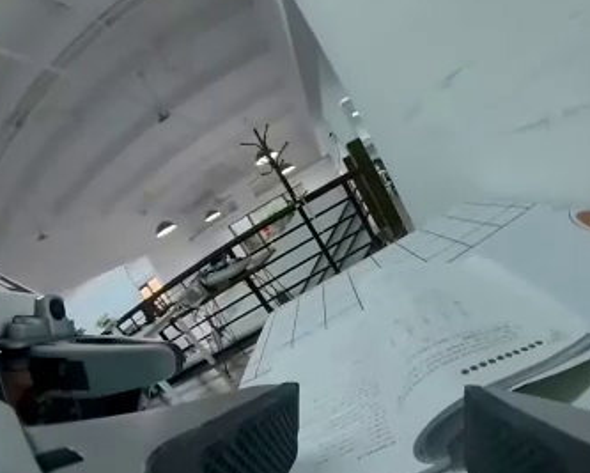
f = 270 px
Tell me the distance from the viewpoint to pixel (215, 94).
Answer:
approximately 467.2 cm
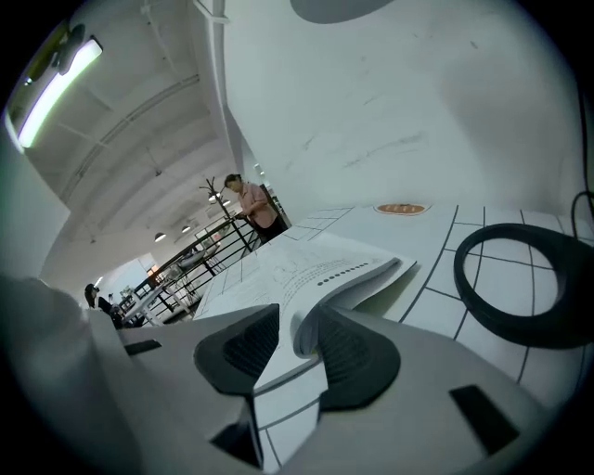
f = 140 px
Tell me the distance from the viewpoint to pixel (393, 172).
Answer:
approximately 28.7 cm
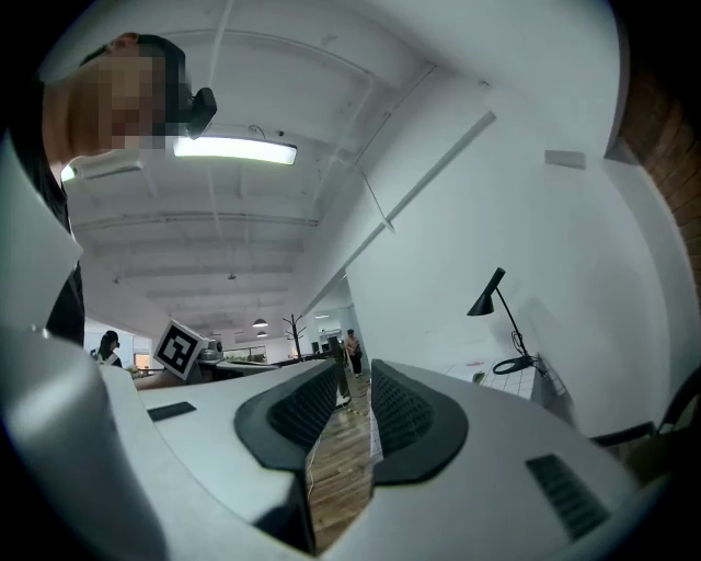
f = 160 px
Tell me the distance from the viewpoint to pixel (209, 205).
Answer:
approximately 203.0 cm
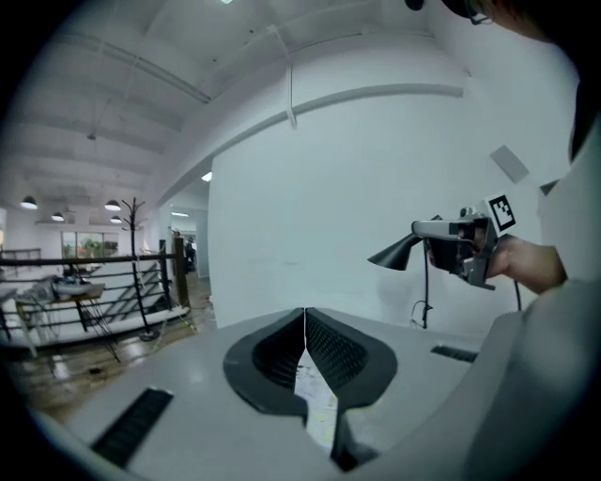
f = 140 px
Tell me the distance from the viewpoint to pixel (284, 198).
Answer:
approximately 91.6 cm
